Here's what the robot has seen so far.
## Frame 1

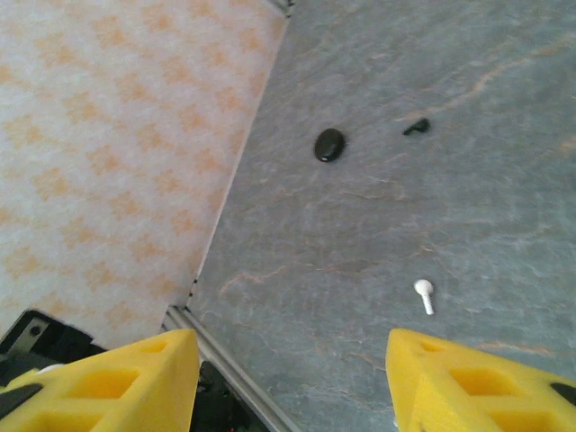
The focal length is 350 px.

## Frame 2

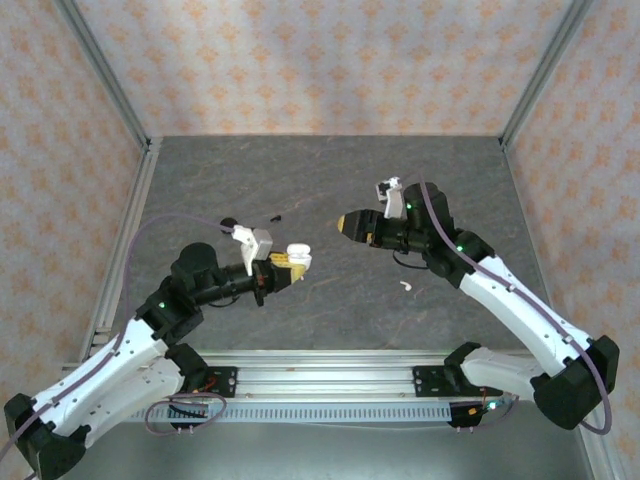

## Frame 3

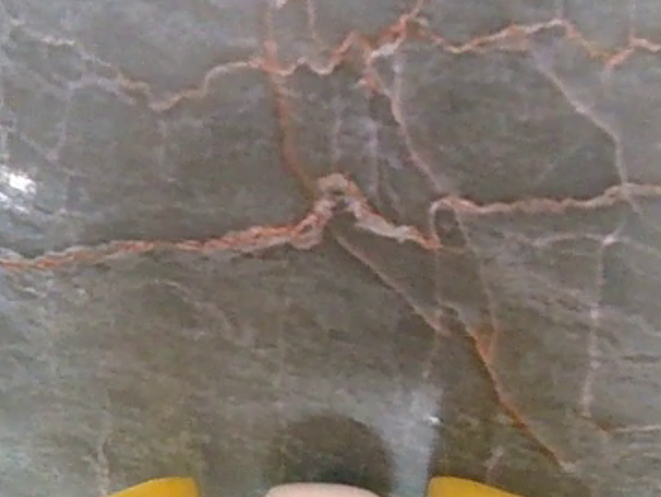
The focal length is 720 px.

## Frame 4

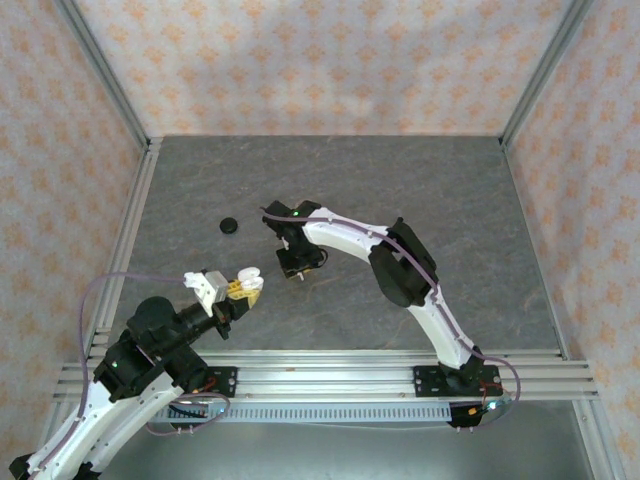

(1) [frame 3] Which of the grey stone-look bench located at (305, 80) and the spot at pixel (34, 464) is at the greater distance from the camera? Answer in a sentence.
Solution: Between the grey stone-look bench located at (305, 80) and the spot at pixel (34, 464), the more distant from the lens is the spot at pixel (34, 464).
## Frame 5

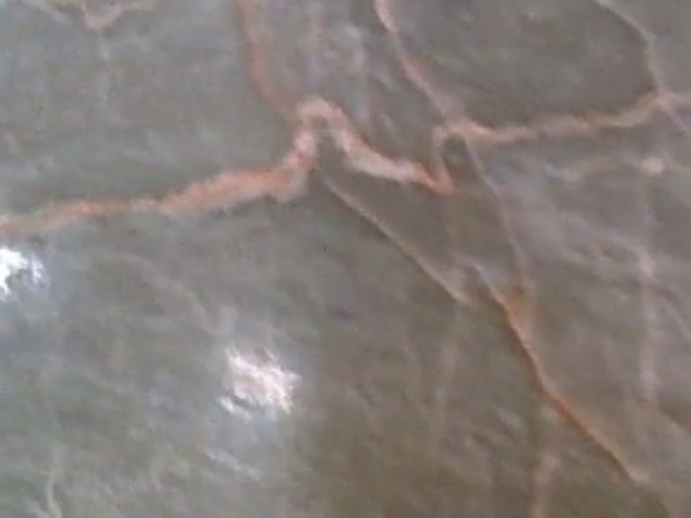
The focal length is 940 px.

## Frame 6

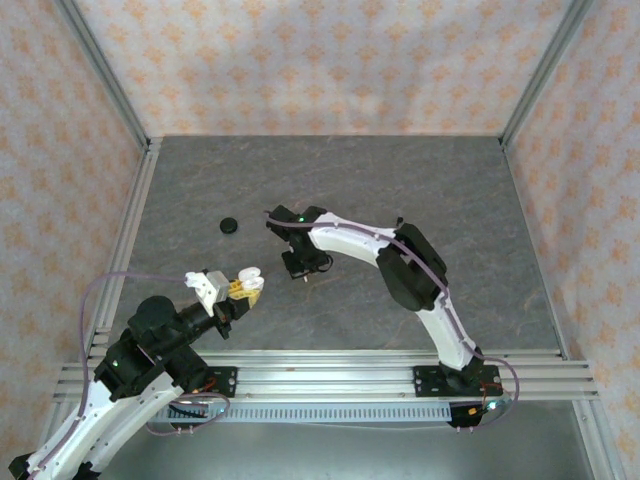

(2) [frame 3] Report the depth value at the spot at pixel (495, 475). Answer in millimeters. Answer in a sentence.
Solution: The estimated depth of the spot at pixel (495, 475) from the camera is 91 millimetres.
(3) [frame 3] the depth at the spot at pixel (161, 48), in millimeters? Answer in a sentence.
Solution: The range from the camera to the spot at pixel (161, 48) is 73 millimetres.
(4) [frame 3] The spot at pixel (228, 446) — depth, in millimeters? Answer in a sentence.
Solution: The spot at pixel (228, 446) is at a depth of 93 millimetres.
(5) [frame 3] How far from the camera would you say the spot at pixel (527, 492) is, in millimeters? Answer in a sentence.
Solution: The z-distance from the camera to the spot at pixel (527, 492) is 91 millimetres.
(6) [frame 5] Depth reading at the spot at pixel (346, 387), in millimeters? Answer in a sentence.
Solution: Along the camera's viewing axis, the spot at pixel (346, 387) is 91 millimetres out.
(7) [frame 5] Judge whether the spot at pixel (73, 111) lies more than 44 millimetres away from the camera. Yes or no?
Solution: yes
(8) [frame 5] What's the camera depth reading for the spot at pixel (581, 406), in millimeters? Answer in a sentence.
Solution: Seen from the camera, the spot at pixel (581, 406) lies at a depth of 87 millimetres.
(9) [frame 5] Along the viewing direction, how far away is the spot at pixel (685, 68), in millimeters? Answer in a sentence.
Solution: Seen from the camera, the spot at pixel (685, 68) lies at a depth of 76 millimetres.
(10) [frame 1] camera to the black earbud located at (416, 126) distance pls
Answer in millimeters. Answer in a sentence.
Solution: Looking through the camera, the black earbud located at (416, 126) is about 398 millimetres away.
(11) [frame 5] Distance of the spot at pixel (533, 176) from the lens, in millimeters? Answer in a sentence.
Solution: Seen from the camera, the spot at pixel (533, 176) lies at a depth of 81 millimetres.
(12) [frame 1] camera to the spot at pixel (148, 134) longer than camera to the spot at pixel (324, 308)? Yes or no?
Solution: yes
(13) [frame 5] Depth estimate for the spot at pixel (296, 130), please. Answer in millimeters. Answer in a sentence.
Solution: The camera sees the spot at pixel (296, 130) at a depth of 84 millimetres.
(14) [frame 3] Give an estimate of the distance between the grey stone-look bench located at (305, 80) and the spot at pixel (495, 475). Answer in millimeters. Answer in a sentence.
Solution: The spot at pixel (495, 475) lies at a distance from the grey stone-look bench located at (305, 80) of about 54 millimetres.
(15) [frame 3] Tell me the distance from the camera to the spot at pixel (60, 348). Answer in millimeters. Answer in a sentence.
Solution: From where the picture was taken, the spot at pixel (60, 348) is about 90 millimetres away.
